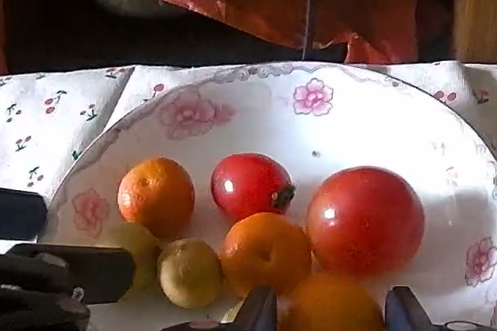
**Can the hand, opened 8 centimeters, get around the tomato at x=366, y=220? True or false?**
True.

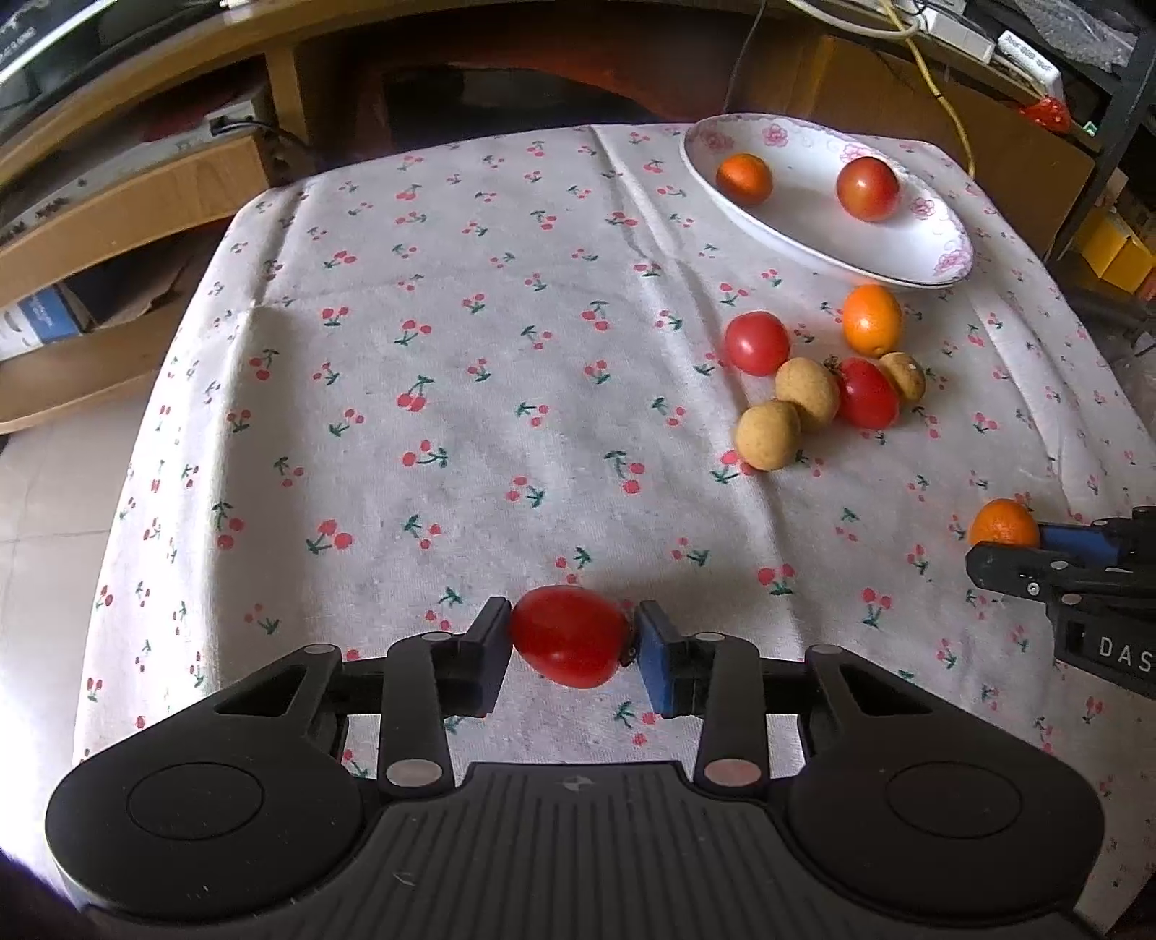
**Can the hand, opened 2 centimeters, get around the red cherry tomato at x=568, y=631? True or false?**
False.

